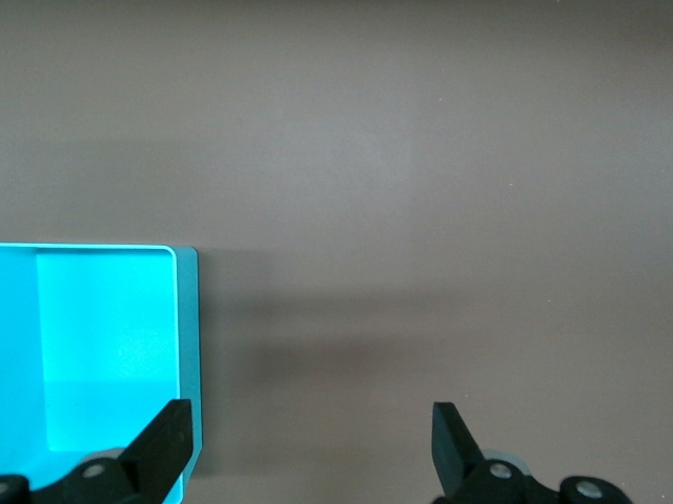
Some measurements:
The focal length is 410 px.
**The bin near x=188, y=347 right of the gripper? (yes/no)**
no

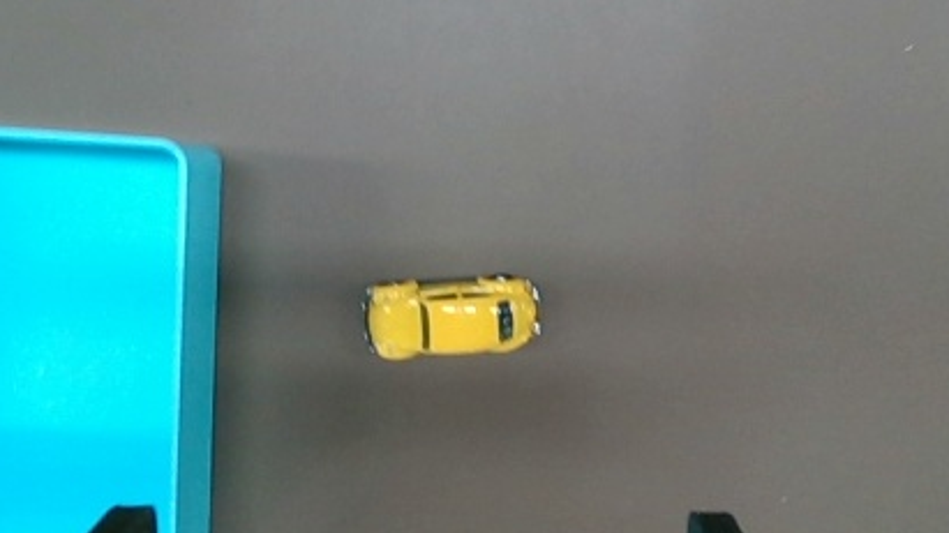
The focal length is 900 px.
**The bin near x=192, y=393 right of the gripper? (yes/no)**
no

